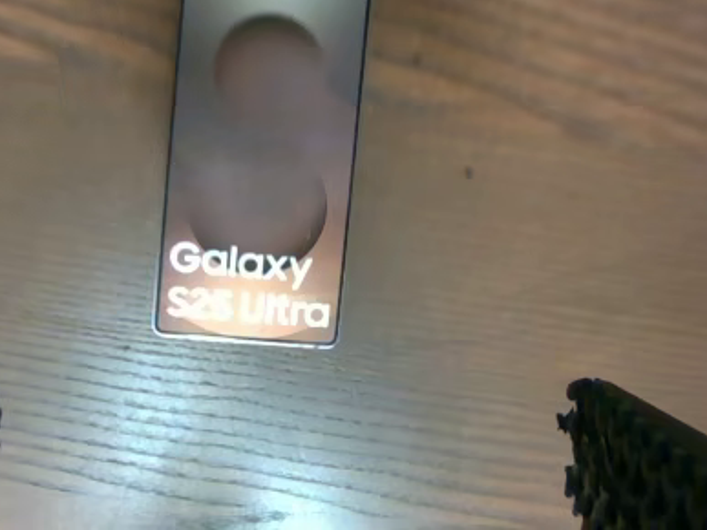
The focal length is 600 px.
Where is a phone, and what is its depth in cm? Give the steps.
Location: (269, 66)
Edge pixels: (171, 134), (355, 151)
Size in the image = √((355 - 171)² + (151 - 134)²) = 185 px
Actual size ≈ 7.5 cm
Depth = focal length × actual size / size in the image = 600 × 7.5 / 185 = 24.3 cm
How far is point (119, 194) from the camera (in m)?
0.247
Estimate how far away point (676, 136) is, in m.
0.269
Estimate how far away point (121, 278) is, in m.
0.249
